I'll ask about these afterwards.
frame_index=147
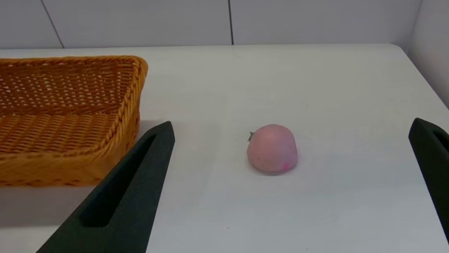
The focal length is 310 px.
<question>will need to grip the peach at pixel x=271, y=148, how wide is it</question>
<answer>2.3 inches</answer>
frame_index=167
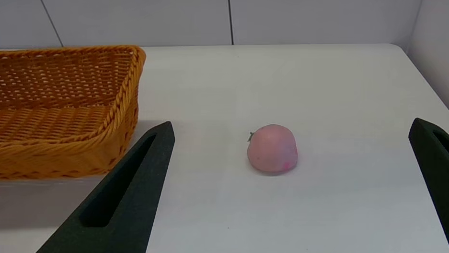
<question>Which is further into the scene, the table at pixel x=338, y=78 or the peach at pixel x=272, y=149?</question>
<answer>the table</answer>
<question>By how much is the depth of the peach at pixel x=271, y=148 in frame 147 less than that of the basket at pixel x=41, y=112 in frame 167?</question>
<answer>4.0 inches</answer>
